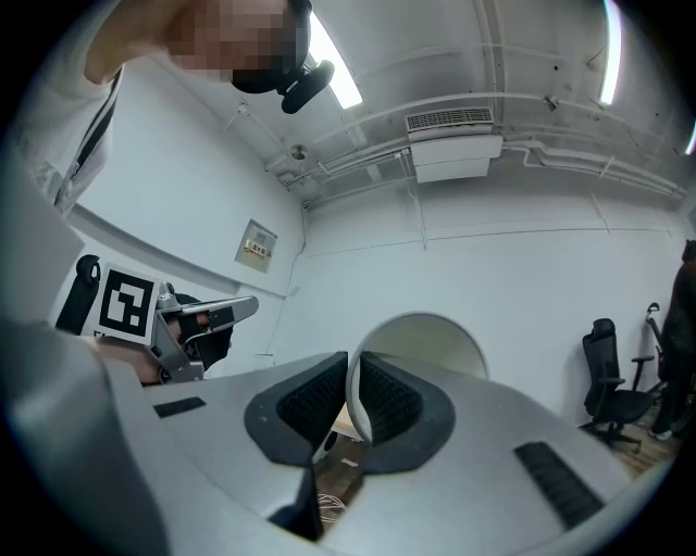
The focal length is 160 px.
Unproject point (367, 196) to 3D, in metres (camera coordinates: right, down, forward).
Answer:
(0.243, -1.181, 2.331)

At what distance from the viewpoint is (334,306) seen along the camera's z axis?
1.92 m

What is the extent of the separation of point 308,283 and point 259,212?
3.811 ft

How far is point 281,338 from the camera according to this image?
2.01m

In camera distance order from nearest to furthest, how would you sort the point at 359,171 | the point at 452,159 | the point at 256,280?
the point at 452,159 < the point at 256,280 < the point at 359,171

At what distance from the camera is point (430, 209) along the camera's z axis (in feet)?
5.96

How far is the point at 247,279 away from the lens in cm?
173.2

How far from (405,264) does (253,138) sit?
2.47 metres

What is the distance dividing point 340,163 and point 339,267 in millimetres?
1385

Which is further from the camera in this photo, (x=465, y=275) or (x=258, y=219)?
(x=258, y=219)

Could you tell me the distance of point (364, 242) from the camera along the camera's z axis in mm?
2053

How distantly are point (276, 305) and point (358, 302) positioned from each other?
1107 mm

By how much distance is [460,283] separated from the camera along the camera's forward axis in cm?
138.7

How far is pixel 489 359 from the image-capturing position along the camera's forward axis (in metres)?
1.04

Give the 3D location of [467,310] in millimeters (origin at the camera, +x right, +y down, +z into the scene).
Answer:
(1046, 324, 1282)

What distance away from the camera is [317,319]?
1.97 m

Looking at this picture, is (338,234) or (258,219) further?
(338,234)
